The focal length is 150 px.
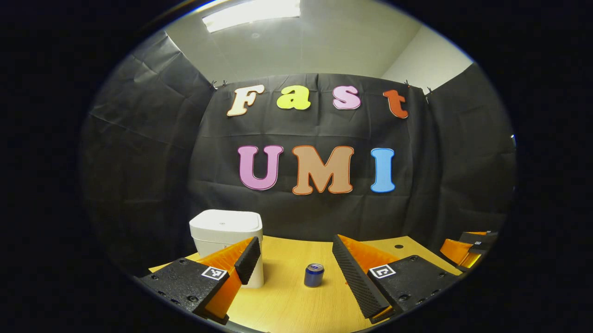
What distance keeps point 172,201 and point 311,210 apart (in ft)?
2.906

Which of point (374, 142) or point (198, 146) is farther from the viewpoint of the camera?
point (198, 146)

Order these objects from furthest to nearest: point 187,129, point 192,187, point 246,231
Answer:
point 192,187 → point 187,129 → point 246,231

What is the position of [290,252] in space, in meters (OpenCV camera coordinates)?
(-0.029, 0.482, 0.625)

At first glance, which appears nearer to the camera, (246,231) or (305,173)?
(246,231)

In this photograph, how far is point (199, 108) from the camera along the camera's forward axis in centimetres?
85.7

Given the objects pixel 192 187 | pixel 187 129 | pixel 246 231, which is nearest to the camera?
pixel 246 231

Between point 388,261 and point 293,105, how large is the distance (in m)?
0.946

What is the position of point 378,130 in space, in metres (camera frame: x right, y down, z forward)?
(0.474, -0.244, 0.726)

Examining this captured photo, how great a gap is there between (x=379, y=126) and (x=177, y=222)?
1.465m

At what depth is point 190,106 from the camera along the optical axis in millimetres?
738

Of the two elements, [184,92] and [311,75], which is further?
[311,75]

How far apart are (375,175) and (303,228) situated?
53.5cm

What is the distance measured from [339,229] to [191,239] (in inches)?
43.50

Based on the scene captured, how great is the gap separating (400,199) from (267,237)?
32.97 inches

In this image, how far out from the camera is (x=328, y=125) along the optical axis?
80.6 cm

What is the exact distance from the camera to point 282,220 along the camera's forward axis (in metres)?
0.810

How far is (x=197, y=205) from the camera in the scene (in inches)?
33.87

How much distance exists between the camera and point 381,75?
1.502 metres

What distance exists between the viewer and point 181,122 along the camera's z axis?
0.699 meters

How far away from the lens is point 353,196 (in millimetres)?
764

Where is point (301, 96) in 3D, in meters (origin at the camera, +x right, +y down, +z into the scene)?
(0.032, -0.524, 0.848)

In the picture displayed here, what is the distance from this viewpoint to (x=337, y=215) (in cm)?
77.2
